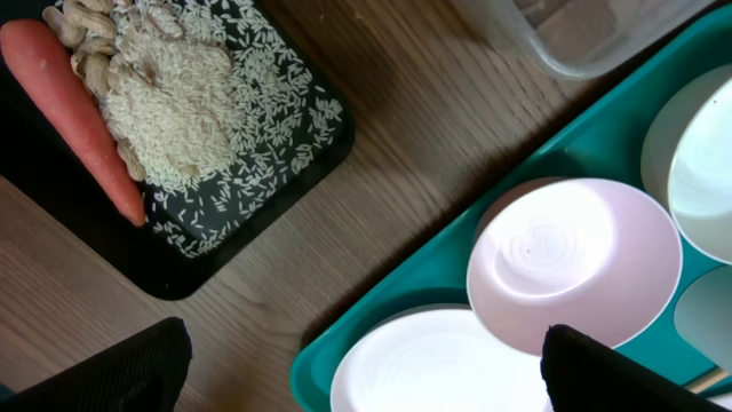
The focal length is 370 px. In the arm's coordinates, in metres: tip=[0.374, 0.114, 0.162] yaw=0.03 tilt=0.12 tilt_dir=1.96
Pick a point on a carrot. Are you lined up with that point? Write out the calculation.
Carrot: at (34, 52)
Going straight down, the gripper lands at: (377, 174)
Error right in the picture ≈ -0.196 m
Error up in the picture ≈ 0.074 m
Picture right, in the arm's axes = (cos(yaw), sin(yaw)) = (cos(0.03), sin(0.03)) = (1.000, 0.030)
Picture up, in the arm's axes = (-sin(yaw), cos(yaw)) = (-0.030, 1.000)
Move = error right · picture right + error up · picture up = -0.196 · (1.000, 0.030) + 0.074 · (-0.030, 1.000) = (-0.198, 0.068) m
Goal = tip + move = (0.374, 0.114) + (-0.198, 0.068) = (0.176, 0.182) m
Length of the move = √((-0.198)² + 0.068²) = 0.209 m
Lined up (within 0.02 m)? 0.209 ≥ 0.02, so no
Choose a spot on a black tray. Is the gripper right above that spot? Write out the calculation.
Black tray: at (41, 166)
Going straight down, the gripper lands at: (377, 174)
Error right in the picture ≈ -0.222 m
Error up in the picture ≈ 0.005 m
Picture right, in the arm's axes = (cos(yaw), sin(yaw)) = (cos(0.03), sin(0.03)) = (1.000, 0.030)
Picture up, in the arm's axes = (-sin(yaw), cos(yaw)) = (-0.030, 1.000)
Move = error right · picture right + error up · picture up = -0.222 · (1.000, 0.030) + 0.005 · (-0.030, 1.000) = (-0.222, -0.002) m
Goal = tip + move = (0.374, 0.114) + (-0.222, -0.002) = (0.152, 0.112) m
Length of the move = √((-0.222)² + (-0.002)²) = 0.222 m
Lined up (within 0.02 m)? 0.222 ≥ 0.02, so no
